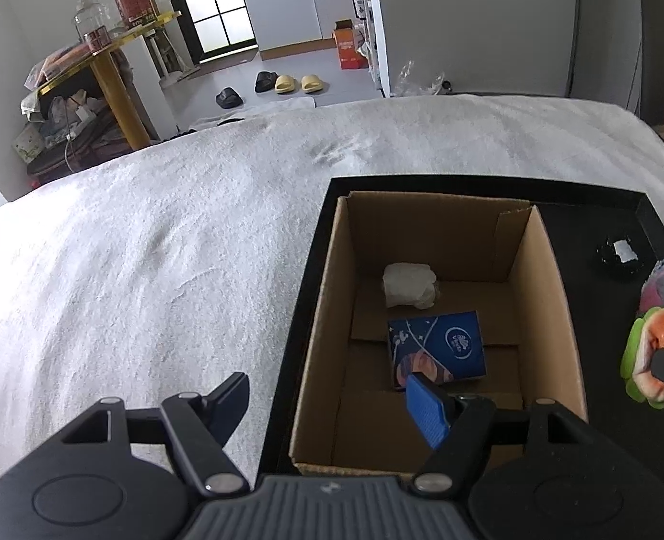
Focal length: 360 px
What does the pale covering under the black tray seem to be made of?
Soft, white fuzzy fabric
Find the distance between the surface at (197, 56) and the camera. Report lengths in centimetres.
248.0 centimeters
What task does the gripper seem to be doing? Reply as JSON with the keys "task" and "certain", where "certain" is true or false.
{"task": "picking items up from or placing them into an open box", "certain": false}
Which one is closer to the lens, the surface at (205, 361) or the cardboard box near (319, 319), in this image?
the cardboard box near (319, 319)
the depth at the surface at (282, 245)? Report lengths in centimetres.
36.7 centimeters
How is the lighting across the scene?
The light is soft and uneven, with the white cover bright on the left and the black tray area darker.
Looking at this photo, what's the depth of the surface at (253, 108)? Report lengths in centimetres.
159.7 centimeters
